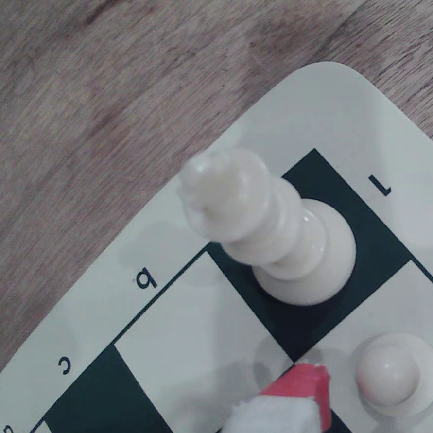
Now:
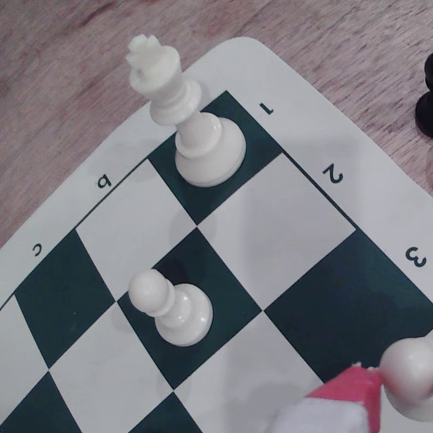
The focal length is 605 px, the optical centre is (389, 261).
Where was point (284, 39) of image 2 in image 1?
[393, 68]
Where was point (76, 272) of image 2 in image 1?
[125, 405]
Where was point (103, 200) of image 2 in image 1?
[149, 307]
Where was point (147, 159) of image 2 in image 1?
[206, 252]
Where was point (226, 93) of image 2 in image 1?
[314, 154]
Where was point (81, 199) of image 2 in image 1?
[116, 300]
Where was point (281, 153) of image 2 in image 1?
[410, 261]
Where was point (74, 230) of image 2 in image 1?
[112, 346]
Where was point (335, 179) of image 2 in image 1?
out of view
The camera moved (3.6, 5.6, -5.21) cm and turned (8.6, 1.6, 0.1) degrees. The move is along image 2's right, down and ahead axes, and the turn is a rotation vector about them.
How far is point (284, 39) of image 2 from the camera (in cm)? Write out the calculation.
In image 1: (393, 68)
Lens distortion: too large to triangulate
Depth by eye ≈ 20.9 cm
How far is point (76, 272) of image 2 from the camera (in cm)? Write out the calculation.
In image 1: (125, 405)
Lens distortion: too large to triangulate
Depth by eye ≈ 18.4 cm
